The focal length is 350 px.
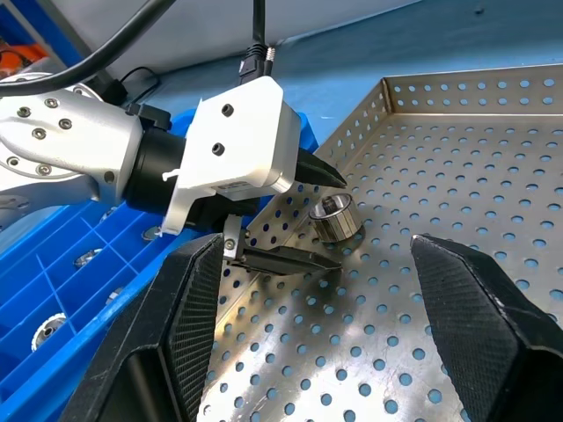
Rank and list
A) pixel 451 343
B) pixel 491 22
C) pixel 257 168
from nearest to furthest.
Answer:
1. pixel 451 343
2. pixel 257 168
3. pixel 491 22

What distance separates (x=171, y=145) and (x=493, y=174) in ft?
0.677

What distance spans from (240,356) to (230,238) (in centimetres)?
7.5

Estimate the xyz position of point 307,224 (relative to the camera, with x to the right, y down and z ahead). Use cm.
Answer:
(2.3, 0.7, 27.6)

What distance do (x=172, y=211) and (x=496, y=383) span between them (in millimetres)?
153

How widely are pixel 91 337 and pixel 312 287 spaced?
0.140 m

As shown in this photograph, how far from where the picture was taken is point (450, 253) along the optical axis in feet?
0.268

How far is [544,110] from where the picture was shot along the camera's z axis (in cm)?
25.4

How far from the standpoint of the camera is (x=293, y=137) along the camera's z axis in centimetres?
16.7

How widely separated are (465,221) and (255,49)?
163mm

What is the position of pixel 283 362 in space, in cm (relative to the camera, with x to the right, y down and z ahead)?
(0.3, 8.5, 20.1)

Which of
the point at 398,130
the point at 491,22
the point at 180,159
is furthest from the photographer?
the point at 491,22

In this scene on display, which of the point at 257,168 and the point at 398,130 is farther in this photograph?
the point at 398,130

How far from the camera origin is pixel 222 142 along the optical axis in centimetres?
16.1

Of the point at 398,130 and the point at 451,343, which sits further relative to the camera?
the point at 398,130

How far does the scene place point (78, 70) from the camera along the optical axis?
14.2 centimetres

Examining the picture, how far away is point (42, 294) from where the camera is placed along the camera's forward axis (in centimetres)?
33.3

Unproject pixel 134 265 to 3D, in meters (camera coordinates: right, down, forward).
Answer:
(-0.120, 0.041, 0.289)

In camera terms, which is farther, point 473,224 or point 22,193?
point 473,224

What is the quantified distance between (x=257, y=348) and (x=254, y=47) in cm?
17.7

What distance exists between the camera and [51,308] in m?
0.305

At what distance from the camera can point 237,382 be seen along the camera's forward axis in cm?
20.5

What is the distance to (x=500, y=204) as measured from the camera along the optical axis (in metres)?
0.213
